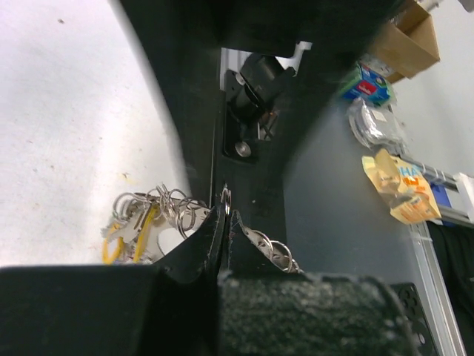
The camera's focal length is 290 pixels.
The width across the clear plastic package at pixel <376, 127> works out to 6 inches.
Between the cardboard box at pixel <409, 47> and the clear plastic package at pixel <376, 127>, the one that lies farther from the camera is the cardboard box.
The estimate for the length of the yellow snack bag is 7 inches.
